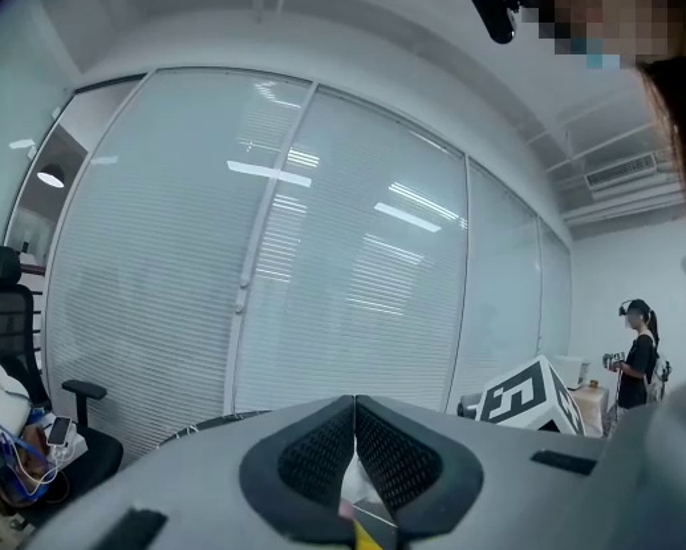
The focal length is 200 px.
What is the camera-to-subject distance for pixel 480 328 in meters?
1.004

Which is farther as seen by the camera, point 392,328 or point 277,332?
point 392,328

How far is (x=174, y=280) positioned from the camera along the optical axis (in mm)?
650

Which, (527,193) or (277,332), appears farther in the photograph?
(527,193)

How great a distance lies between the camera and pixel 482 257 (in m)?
1.080

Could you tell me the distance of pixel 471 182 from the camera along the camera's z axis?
1160 millimetres

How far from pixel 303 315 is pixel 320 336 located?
0.362ft

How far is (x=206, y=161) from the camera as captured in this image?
0.739 m

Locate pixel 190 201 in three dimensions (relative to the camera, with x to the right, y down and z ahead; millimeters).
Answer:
(-624, -316, 704)

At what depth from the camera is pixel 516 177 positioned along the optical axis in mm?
1382

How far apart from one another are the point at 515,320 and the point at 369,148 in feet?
4.796

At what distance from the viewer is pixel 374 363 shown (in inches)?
31.94

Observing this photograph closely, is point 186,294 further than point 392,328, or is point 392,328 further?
point 392,328

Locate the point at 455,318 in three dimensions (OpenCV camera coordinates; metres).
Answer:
(0.606, 0.223, 0.965)

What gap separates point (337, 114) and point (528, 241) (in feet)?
5.558

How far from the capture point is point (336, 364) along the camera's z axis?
0.769 metres

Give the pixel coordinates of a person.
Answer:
(638, 352)

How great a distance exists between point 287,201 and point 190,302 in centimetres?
55.5
